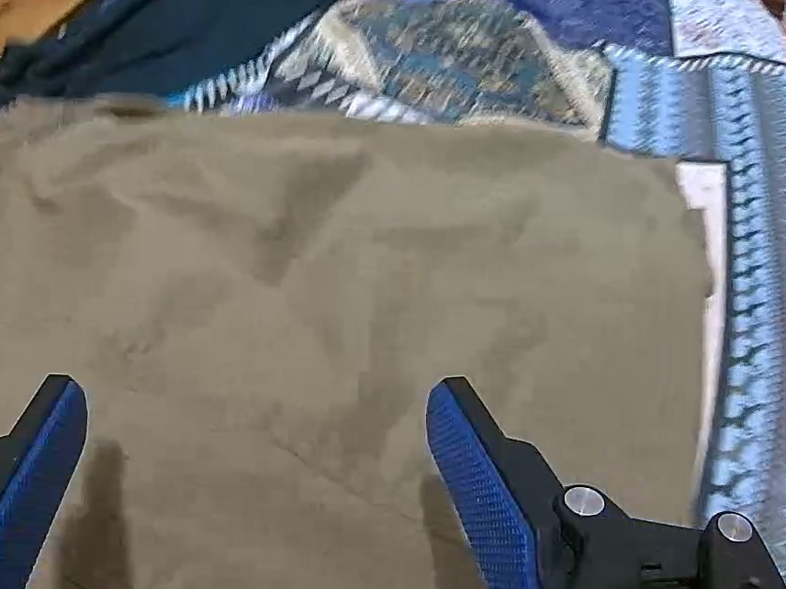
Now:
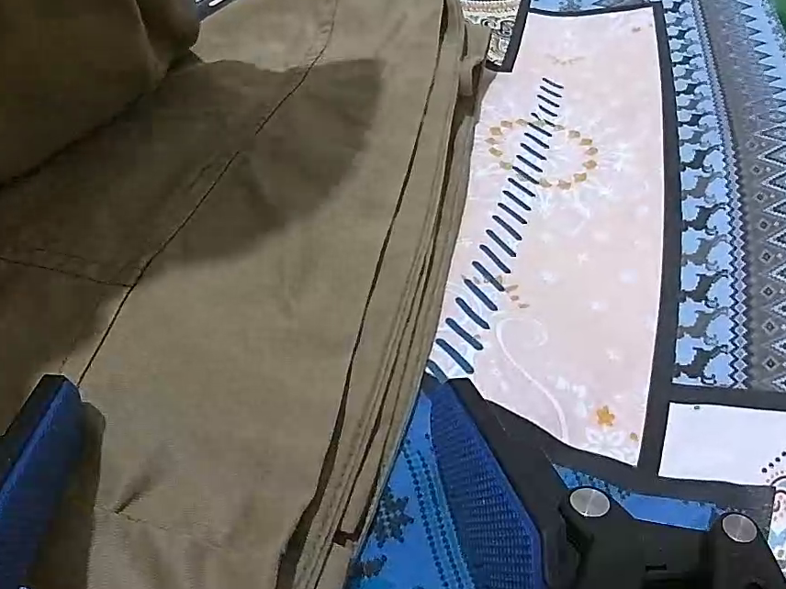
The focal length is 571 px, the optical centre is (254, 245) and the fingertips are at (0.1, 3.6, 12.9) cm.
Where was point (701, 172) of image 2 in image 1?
[748, 369]
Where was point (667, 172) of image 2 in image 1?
[718, 364]
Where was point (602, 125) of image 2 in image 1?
[663, 300]
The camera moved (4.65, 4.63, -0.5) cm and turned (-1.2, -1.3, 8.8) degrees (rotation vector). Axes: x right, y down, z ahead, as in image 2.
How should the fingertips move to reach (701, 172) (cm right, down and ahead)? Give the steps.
Same point in image 1: (748, 369)
Lens distortion: too large to triangulate
Depth by eye ≈ 17.6 cm
Right of the camera ≈ 18.0 cm
Down from the camera ≈ -3.0 cm
From the fingertips = (right, down, depth) − fingertips = (18.0, -3.0, 17.6) − (0.1, 3.6, 12.9) = (17.9, -6.6, 4.7) cm
Would closing now pinch that exact spot? no
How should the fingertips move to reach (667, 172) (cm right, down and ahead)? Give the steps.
Same point in image 1: (718, 364)
Lens distortion: too large to triangulate
Depth by eye ≈ 18.8 cm
Right of the camera ≈ 17.0 cm
Down from the camera ≈ -3.0 cm
From the fingertips = (right, down, depth) − fingertips = (17.0, -3.0, 18.8) − (0.1, 3.6, 12.9) = (16.9, -6.6, 5.9) cm
Would closing now pinch that exact spot? no
